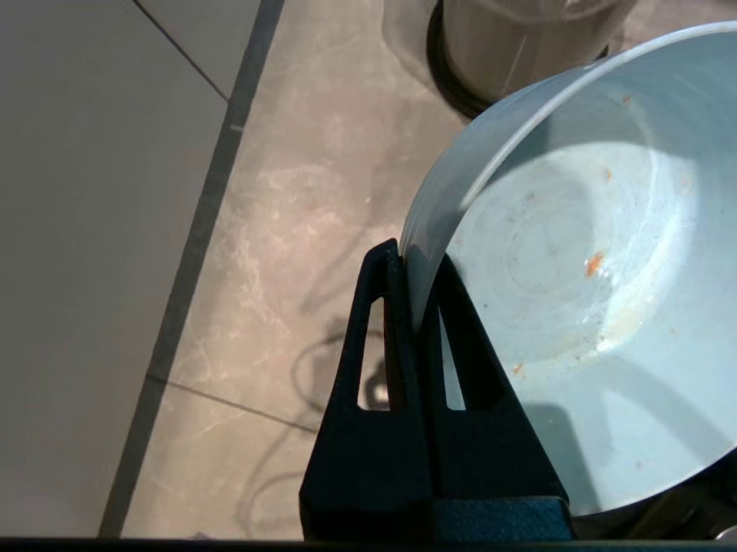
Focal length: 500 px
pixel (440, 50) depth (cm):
65.3
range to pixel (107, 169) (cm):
40.8
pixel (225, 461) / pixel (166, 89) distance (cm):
46.7
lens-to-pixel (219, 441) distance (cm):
66.2
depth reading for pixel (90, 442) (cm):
49.2
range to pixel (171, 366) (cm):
66.9
